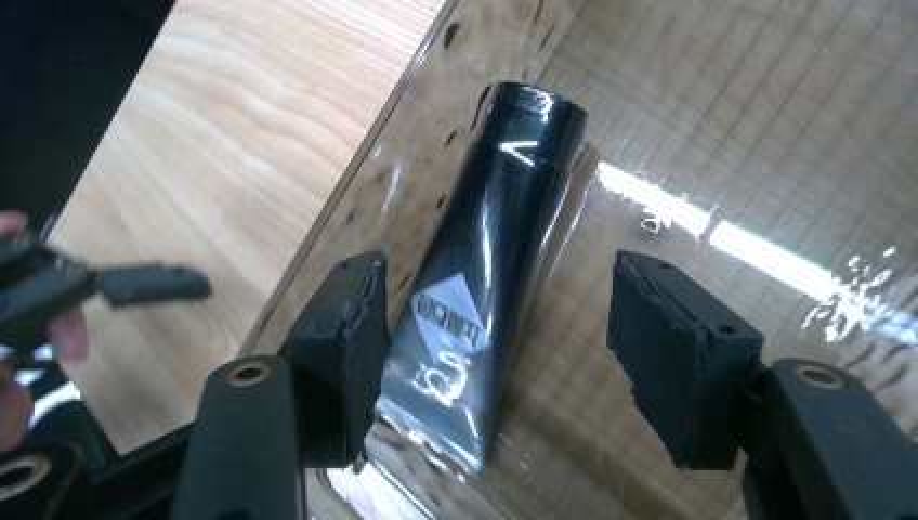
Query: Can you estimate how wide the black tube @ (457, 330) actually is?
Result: 4 cm
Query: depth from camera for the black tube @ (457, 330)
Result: 18 cm
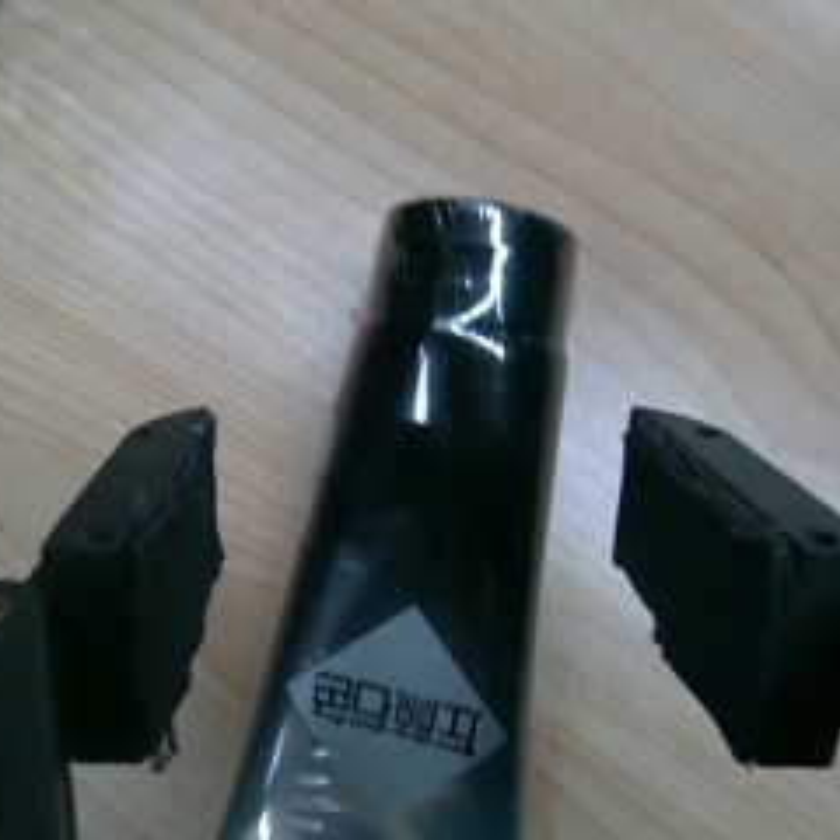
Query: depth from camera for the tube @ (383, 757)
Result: 12 cm
